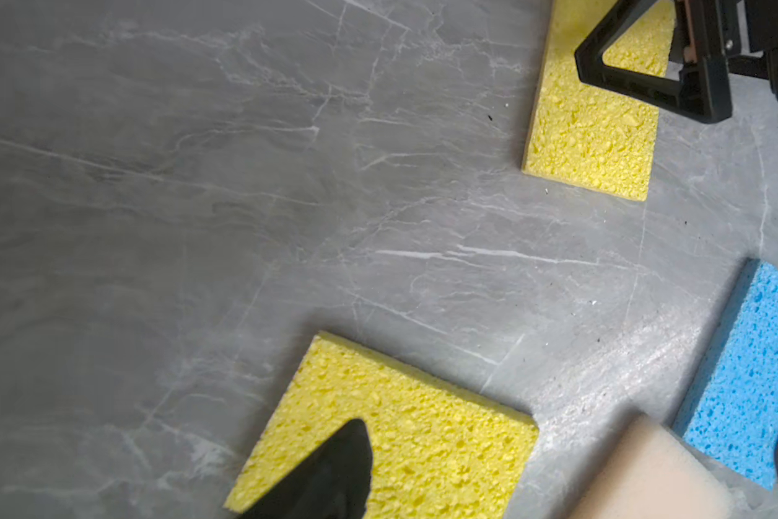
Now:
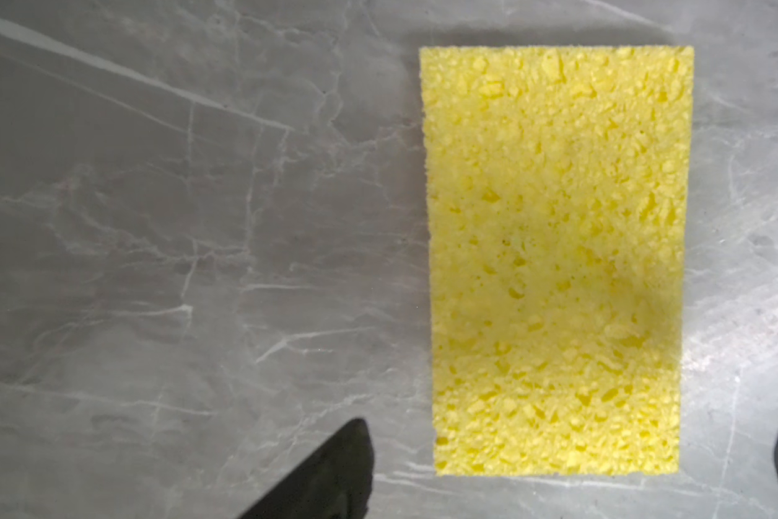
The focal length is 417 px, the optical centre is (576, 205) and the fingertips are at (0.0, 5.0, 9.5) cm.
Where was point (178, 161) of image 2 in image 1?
[328, 34]
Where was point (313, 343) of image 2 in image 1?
[403, 160]
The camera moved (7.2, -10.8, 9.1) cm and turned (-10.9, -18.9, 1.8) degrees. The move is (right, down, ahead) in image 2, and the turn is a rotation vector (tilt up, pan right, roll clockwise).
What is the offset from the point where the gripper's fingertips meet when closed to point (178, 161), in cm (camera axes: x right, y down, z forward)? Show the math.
In image 1: (328, 34)
Lens distortion: small
With the camera's turn undone = (328, 34) rotated by (10.9, 18.9, -1.8) degrees = (469, -31)
Shift in x = 469 - 178 = 291 px
Pixels from centre = 469 - 576 = -107 px
Depth = (focal length * move right - pixels from centre * move ahead) / shift = (417 * 7.2 - (-107) * 9.1) / 291 = (3002.4 - (-973.7)) / 291 = 3976.1 / 291 = 13.7 cm
Right of the camera = (x - centre x) * depth / focal length = (178 - 576) * 13.7 / 417 = -13.1 cm
Down from the camera = (y - centre y) * depth / focal length = (161 - 205) * 13.7 / 417 = -1.4 cm
Offset = (right, down, depth) - fingertips = (-13.1, -1.4, 13.7) - (0.0, 5.0, 9.5) = (-13.1, -6.4, 4.2) cm
If I closed now, would that point be between the fingertips? no
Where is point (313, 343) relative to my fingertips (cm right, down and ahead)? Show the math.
In image 1: (403, 160)
Lens distortion: small
With the camera's turn undone = (403, 160) rotated by (10.9, 18.9, -1.8) degrees = (544, 86)
Shift in y = 86 - 343 = -257 px
Pixels from centre = 86 - 205 = -119 px
Depth = (focal length * move down - pixels from centre * move ahead) / shift = (417 * (-10.8) - (-119) * 9.1) / (-257) = (-4503.6 - (-1082.9)) / (-257) = -3420.7 / (-257) = 13.3 cm
Right of the camera: about -8.4 cm
Down from the camera: about 4.1 cm
Offset = (right, down, depth) - fingertips = (-8.4, 4.1, 13.3) - (0.0, 5.0, 9.5) = (-8.4, -0.9, 3.8) cm
If I closed now, would that point be between the fingertips? no
